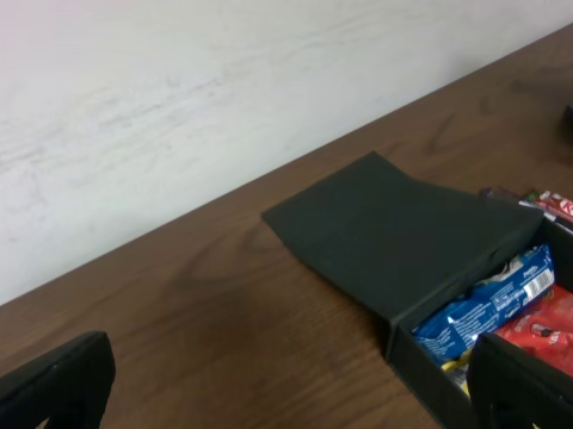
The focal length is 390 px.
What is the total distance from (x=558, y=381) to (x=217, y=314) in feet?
1.32

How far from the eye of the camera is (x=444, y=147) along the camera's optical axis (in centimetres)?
58.1

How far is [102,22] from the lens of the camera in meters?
0.37

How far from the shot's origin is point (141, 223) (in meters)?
0.54

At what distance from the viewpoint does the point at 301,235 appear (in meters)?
0.49

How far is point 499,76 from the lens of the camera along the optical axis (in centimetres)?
68.6

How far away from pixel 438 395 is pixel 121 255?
0.41 m

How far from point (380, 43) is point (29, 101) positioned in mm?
454

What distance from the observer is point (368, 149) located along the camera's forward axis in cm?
59.7

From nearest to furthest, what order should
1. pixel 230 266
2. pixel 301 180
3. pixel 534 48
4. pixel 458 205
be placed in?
pixel 458 205 → pixel 230 266 → pixel 301 180 → pixel 534 48

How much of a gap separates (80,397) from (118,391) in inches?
14.33

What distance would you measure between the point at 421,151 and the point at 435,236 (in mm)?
207

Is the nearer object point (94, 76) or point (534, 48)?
point (94, 76)

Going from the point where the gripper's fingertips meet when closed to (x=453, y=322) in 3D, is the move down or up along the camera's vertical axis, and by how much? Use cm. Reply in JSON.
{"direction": "down", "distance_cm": 6.4}

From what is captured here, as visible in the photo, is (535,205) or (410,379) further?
(535,205)

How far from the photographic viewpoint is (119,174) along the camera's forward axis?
18.81 inches

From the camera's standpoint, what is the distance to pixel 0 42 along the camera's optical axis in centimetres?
34.3

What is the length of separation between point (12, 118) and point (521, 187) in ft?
1.97

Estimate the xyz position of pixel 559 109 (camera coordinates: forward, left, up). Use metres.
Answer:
(0.609, -0.433, 0.168)

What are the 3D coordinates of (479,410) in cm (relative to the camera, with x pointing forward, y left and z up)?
(9.0, -4.5, -4.6)

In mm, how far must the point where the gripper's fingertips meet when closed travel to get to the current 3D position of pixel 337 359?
321

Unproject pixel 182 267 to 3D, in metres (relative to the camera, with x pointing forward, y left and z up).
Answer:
(0.487, 0.131, -0.067)

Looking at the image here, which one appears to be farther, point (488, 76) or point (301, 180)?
point (488, 76)

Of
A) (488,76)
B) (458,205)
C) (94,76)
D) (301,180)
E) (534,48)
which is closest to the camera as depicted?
(94,76)

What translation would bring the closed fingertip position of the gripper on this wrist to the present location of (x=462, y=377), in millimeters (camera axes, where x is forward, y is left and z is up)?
(243, -155, -109)

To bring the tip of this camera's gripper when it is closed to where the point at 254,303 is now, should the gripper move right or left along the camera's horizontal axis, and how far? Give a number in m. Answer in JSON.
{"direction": "left", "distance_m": 0.035}

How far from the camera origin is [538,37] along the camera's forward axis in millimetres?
755
